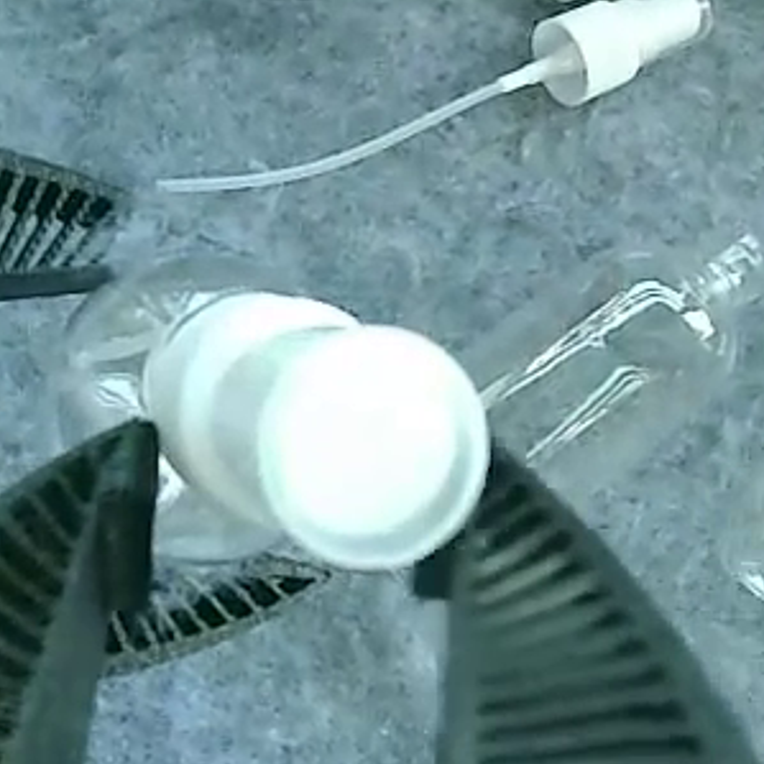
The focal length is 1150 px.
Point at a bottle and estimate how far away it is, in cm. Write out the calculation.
Position in the image: (609, 359)
Edges: (578, 276), (684, 417)
Size in the image = √((684 − 578)² + (417 − 276)²) = 176 px
Actual size ≈ 4.1 cm
Distance from the camera = focal length × actual size / size in the image = 1150 × 4.1 / 176 = 26.8 cm
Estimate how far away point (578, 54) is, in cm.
27.8
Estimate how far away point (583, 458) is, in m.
0.273
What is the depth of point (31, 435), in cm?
27.0
